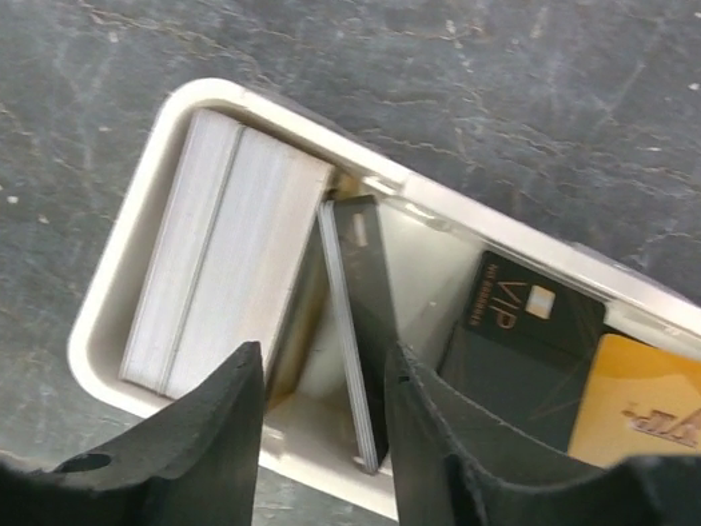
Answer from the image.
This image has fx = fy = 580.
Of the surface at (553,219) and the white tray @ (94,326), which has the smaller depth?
The nearer one is the white tray @ (94,326).
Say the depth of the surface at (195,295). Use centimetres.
Maybe 16.9 centimetres.
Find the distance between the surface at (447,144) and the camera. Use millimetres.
The surface at (447,144) sits about 225 millimetres away.
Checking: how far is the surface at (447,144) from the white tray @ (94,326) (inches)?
I'd say 5.6 inches.
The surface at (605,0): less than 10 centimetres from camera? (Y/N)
N
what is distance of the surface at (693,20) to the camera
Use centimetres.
22.6 centimetres.
